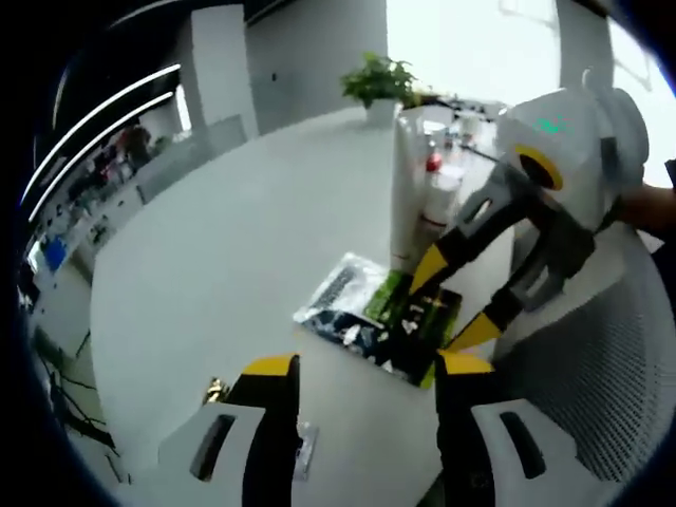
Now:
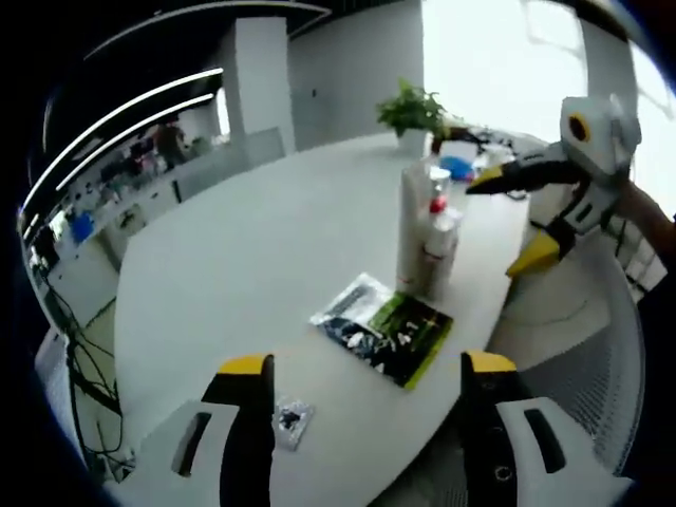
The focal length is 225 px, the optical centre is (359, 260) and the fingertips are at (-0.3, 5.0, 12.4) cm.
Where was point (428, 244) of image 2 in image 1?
[427, 209]
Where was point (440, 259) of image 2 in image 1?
[443, 226]
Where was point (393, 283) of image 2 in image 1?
[386, 261]
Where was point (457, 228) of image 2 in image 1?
[460, 187]
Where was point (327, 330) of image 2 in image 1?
[316, 326]
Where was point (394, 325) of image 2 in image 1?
[395, 311]
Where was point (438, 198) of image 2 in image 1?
[433, 155]
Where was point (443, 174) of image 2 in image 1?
[436, 127]
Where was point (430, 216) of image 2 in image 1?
[427, 175]
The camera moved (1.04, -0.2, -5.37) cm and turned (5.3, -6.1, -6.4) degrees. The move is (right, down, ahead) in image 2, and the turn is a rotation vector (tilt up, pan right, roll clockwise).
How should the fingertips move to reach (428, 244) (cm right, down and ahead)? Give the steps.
Same point in image 1: (427, 209)
Lens distortion: small
Corrected for the turn = (427, 209) rotated by (-5.3, 6.1, 6.4) degrees = (457, 238)
Disparity in x = 457 - 428 = 29 px
Pixels from centre = 457 - 359 = 98 px
Depth = (focal length * move right - pixels from centre * move ahead) / disparity = (225 * 1.04 - 98 * (-5.37)) / 29 = (234 - (-526.26)) / 29 = 760.26 / 29 = 26.2 cm
Right of the camera: about 8.3 cm
Down from the camera: about -1.9 cm
From the fingertips = (right, down, depth) - fingertips = (8.3, -1.9, 26.2) - (-0.3, 5.0, 12.4) = (8.6, -6.9, 13.8) cm
Would closing now pinch that exact spot? no
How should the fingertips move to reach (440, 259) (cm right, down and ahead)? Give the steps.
Same point in image 1: (443, 226)
Lens distortion: small
Corrected for the turn = (443, 226) rotated by (-5.3, 6.1, 6.4) degrees = (473, 257)
Disparity in x = 473 - 440 = 33 px
Pixels from centre = 473 - 359 = 114 px
Depth = (focal length * move right - pixels from centre * move ahead) / disparity = (225 * 1.04 - 114 * (-5.37)) / 33 = (234 - (-612.18)) / 33 = 846.18 / 33 = 25.6 cm
Right of the camera: about 9.7 cm
Down from the camera: about -0.1 cm
From the fingertips = (right, down, depth) - fingertips = (9.7, -0.1, 25.6) - (-0.3, 5.0, 12.4) = (10.0, -5.1, 13.2) cm
Would closing now pinch that exact spot? no
